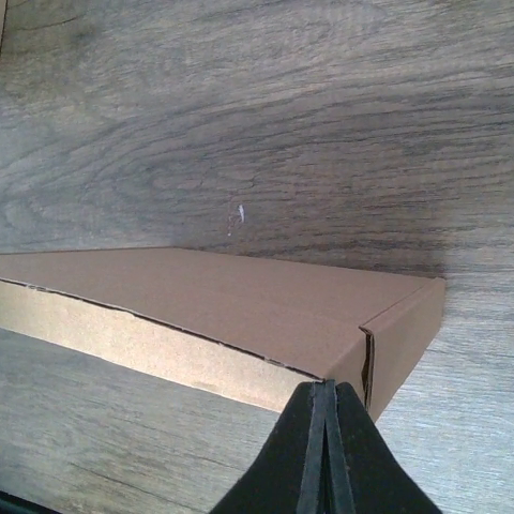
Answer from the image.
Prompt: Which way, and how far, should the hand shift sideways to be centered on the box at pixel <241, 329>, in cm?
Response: Left 2.4 centimeters.

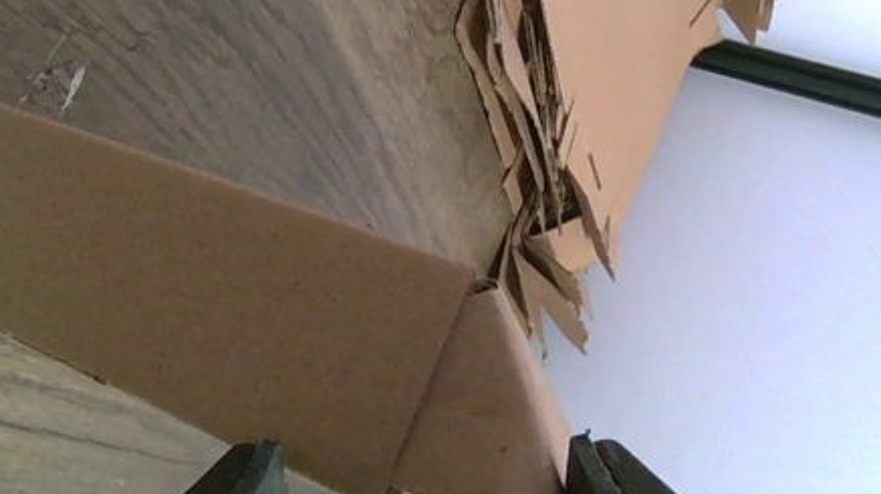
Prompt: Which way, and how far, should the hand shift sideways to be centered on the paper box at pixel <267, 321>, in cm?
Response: Left 2.1 centimeters.

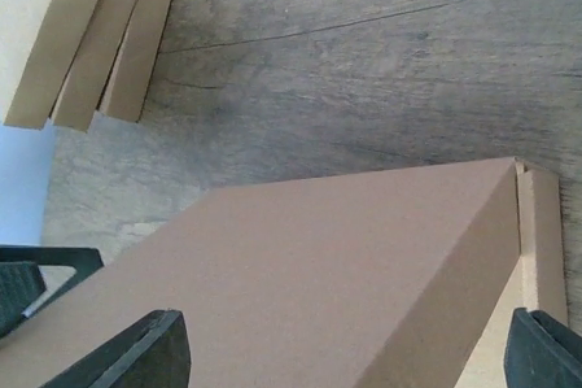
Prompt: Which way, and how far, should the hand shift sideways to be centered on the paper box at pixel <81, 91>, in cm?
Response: Left 22.2 centimeters.

